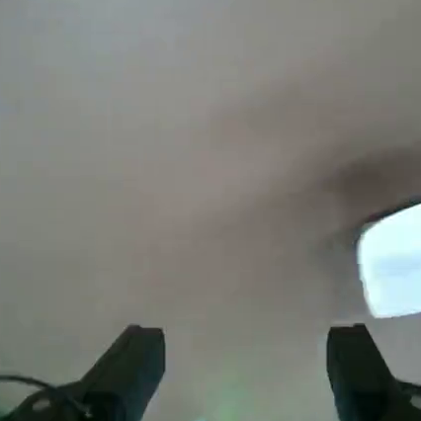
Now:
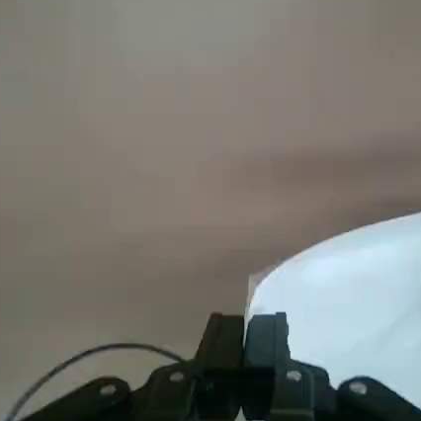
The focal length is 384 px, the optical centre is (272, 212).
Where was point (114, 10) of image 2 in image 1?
[77, 2]
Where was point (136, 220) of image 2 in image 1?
[169, 204]
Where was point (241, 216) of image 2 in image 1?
[266, 169]
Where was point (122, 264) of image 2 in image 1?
[168, 250]
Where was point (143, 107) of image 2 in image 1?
[139, 92]
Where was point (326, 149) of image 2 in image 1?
[329, 75]
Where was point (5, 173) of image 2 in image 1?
[34, 199]
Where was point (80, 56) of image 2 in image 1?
[62, 62]
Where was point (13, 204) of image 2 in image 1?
[51, 225]
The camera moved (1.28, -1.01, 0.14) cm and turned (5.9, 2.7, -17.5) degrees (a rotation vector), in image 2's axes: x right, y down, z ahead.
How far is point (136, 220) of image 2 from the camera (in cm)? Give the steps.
In image 1: (169, 204)
Lens distortion: small
Corrected for the turn = (169, 204) rotated by (-5.9, -2.7, 17.5) degrees = (151, 209)
Shift in x = 151 - 136 = 15 px
Pixels from centre = 151 - 272 = -121 px
Depth = (focal length × move right - pixels from centre × move ahead) / shift = (384 × 1.28 - (-121) × 0.14) / 15 = (491.52 - (-16.94)) / 15 = 508.46 / 15 = 33.9 cm
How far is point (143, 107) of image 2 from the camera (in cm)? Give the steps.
In image 1: (139, 92)
Lens distortion: small
Corrected for the turn = (139, 92) rotated by (-5.9, -2.7, 17.5) degrees = (159, 96)
Shift in x = 159 - 143 = 16 px
Pixels from centre = 159 - 272 = -113 px
Depth = (focal length × move right - pixels from centre × move ahead) / shift = (384 × 1.28 - (-113) × 0.14) / 16 = (491.52 - (-15.82)) / 16 = 507.34 / 16 = 31.7 cm
